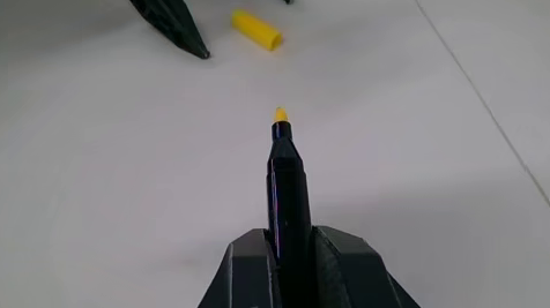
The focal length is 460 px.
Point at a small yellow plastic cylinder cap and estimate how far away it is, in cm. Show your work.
Pixel: (257, 29)
Edges: (232, 14), (279, 44)
Apparent size = sqrt((279 - 232)^2 + (44 - 14)^2) = 56 px
True size: about 3.7 cm
Distance = focal length * true size / apparent size = 460 * 3.7 / 56 = 30.4 cm
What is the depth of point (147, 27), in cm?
29.6
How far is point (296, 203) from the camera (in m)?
0.095
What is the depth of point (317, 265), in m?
0.085
